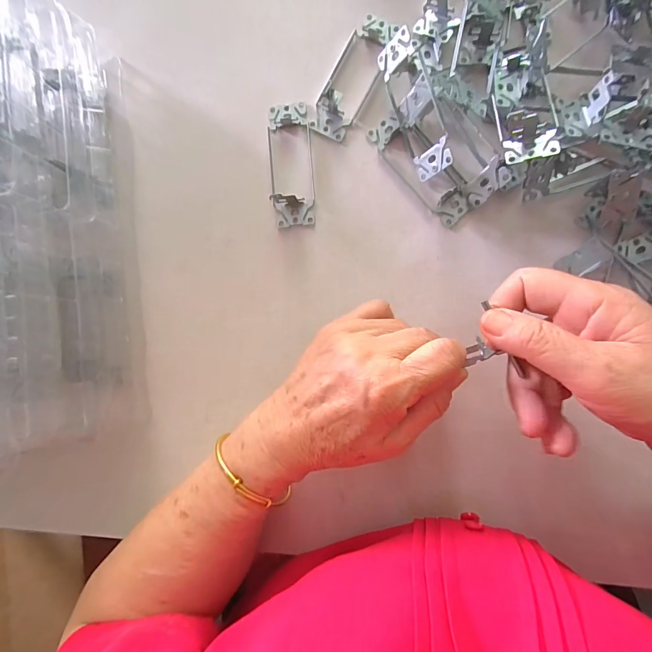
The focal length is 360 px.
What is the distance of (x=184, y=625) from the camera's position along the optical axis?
239 millimetres

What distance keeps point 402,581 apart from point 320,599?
0.046 metres

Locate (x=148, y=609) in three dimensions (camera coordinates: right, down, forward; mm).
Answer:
(-124, 198, 255)

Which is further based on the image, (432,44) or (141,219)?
(141,219)

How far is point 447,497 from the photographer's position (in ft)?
0.969

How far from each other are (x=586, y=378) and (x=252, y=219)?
26.7cm

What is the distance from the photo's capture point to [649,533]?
264 mm

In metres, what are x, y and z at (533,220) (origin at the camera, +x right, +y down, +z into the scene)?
(0.163, -0.083, 0.287)

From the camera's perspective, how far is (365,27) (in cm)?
30.2

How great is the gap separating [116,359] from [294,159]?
230mm

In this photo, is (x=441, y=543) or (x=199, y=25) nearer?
(x=441, y=543)

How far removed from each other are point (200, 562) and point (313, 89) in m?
0.376

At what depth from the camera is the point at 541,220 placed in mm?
286

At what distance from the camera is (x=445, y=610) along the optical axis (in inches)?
7.36

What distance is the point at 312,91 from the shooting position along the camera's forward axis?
0.312 meters

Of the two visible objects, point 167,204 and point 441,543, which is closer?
point 441,543

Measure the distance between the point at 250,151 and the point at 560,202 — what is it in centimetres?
25.8

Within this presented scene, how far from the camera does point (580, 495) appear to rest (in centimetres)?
28.0

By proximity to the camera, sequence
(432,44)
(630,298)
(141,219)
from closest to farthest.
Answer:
1. (630,298)
2. (432,44)
3. (141,219)

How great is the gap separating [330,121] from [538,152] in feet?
0.537

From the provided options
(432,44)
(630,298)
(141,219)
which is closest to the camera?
(630,298)

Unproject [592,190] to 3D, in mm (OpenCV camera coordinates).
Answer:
(196, -99, 268)

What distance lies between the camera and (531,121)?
0.813ft
